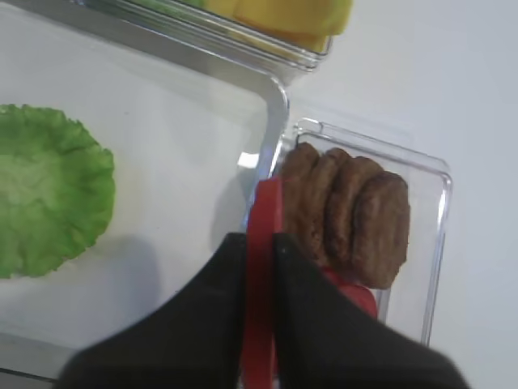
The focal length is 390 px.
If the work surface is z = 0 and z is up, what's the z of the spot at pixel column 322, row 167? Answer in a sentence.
Relative to the work surface, the height of the spot at pixel column 322, row 167 is 60 mm.
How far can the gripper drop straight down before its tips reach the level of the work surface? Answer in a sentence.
To bring its tips level with the work surface, the hand must descend 193 mm.
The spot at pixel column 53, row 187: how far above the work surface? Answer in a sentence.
The spot at pixel column 53, row 187 is 21 mm above the work surface.
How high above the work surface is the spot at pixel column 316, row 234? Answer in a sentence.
Relative to the work surface, the height of the spot at pixel column 316, row 234 is 59 mm.
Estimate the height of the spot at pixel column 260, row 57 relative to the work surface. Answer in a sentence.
Measured up from the work surface, the spot at pixel column 260, row 57 is at 36 mm.
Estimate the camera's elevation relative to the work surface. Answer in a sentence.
The camera is 314 mm above the work surface.
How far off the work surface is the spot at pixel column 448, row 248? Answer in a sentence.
The spot at pixel column 448, row 248 is 0 mm above the work surface.
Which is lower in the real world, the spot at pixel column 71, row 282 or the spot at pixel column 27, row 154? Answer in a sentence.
The one that's lower is the spot at pixel column 71, row 282.
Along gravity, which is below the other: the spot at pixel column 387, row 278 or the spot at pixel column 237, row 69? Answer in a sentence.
The one that's lower is the spot at pixel column 237, row 69.
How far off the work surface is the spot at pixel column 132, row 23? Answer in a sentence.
Measured up from the work surface, the spot at pixel column 132, row 23 is at 22 mm.
